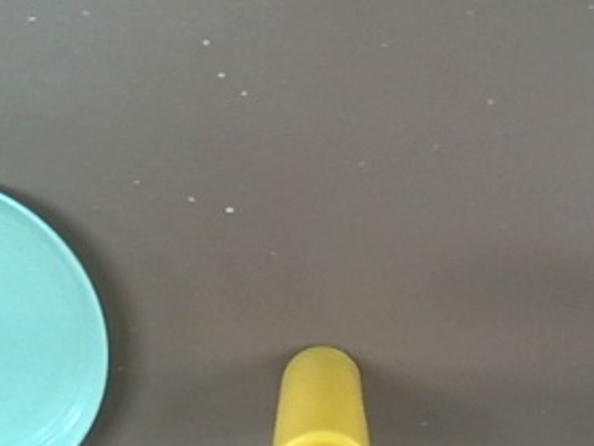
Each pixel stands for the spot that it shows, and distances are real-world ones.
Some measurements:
How distant is pixel x=117, y=406 from pixel x=155, y=75? No need to be exact. Roughly 8 inches.
Please report the distance between the lens and pixel x=329, y=328. No need to be exact. Roughly 20 inches.
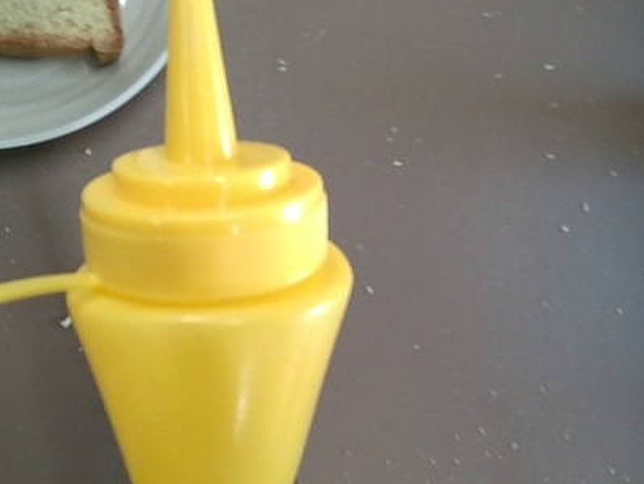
How distant is pixel x=103, y=313 from pixel x=79, y=223? No need to be exact. Roughly 8 inches.
Please report the distance between the lens and pixel x=236, y=289. No need to be exact. Roughly 3 inches.
